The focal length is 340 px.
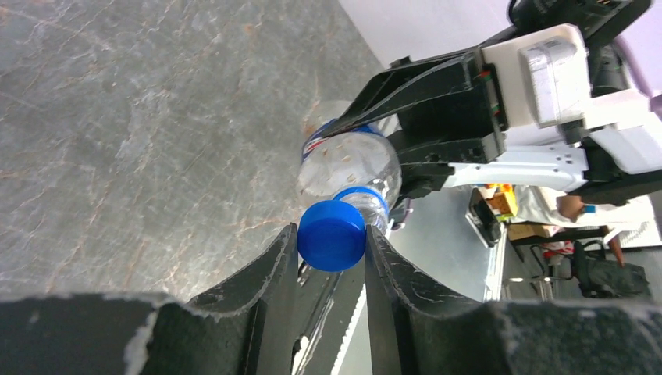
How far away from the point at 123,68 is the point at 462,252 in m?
0.736

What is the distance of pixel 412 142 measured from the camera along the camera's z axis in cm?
26.8

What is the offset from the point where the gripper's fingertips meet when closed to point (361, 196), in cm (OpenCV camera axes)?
(1.5, -1.5, 2.3)

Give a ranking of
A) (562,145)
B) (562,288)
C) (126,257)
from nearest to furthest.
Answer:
(126,257)
(562,145)
(562,288)

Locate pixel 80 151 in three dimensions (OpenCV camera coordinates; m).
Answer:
(-0.235, -0.034, 0.306)

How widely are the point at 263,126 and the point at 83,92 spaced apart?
7.93 inches

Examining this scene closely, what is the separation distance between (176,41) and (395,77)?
28.0 centimetres

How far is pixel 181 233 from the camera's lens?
355mm

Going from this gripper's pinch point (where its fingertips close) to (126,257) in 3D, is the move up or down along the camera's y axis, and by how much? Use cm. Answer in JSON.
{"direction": "down", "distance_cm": 4.6}

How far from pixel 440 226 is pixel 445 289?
2.300 ft

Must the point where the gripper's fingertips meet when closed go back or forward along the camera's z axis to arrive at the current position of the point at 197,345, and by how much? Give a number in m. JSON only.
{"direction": "back", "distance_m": 0.111}

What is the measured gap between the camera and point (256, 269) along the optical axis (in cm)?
9.3

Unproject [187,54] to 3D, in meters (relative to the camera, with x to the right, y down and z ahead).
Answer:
(-0.179, -0.162, 0.404)

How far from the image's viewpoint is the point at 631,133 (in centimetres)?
37.1

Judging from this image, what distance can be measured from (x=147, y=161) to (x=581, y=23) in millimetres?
390

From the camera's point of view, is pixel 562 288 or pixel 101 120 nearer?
pixel 101 120

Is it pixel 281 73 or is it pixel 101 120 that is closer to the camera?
pixel 101 120

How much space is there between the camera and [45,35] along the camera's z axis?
0.306 meters

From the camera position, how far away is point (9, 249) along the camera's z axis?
10.27 inches

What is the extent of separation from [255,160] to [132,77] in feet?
0.532

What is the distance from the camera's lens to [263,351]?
0.057 meters

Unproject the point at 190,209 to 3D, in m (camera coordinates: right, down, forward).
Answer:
(-0.159, 0.023, 0.366)

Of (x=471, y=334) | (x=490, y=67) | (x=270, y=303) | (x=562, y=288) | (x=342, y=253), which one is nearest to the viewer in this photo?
(x=471, y=334)

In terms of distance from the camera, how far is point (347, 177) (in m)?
0.194

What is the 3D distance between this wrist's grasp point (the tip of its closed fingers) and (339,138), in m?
0.082

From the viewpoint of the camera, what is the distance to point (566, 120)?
184 millimetres

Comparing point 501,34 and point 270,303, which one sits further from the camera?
point 501,34
